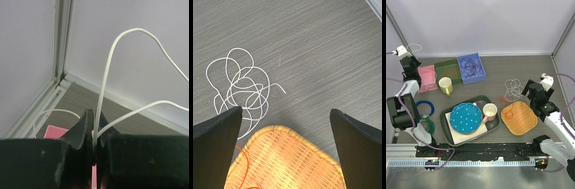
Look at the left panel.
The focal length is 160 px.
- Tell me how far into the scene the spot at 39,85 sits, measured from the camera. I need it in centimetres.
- Looks like 43.5cm.
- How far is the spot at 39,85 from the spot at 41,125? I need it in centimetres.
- Best guess: 11.9cm.
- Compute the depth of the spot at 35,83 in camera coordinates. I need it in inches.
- Roughly 15.9in from the viewpoint.
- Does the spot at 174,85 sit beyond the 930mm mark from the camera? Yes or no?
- no
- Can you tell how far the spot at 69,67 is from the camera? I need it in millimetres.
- The camera is 485mm from the spot at 69,67.
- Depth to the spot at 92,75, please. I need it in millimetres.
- Estimated at 473mm.
